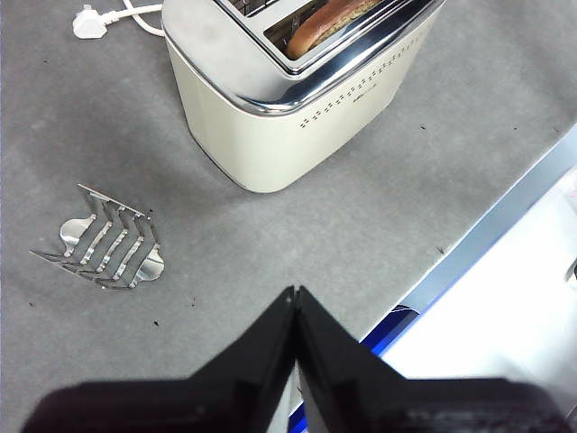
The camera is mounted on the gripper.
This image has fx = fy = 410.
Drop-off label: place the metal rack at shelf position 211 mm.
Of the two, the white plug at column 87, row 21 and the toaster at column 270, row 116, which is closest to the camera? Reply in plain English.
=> I'd say the toaster.
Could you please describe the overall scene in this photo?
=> A cream toaster with a shiny metal top sits on a grey surface, with a browned piece of bread in its slot. A metal rack and a white plug are also on the surface. Dark gripper fingers reach in from the bottom edge, near a white area at the right.
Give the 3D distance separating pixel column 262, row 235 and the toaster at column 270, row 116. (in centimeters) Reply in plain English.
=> About 17.8cm.
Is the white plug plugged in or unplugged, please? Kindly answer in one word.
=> Unplugged
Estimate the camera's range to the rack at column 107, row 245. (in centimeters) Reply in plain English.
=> Close to 43.6cm.
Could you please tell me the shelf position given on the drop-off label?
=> 211 mm
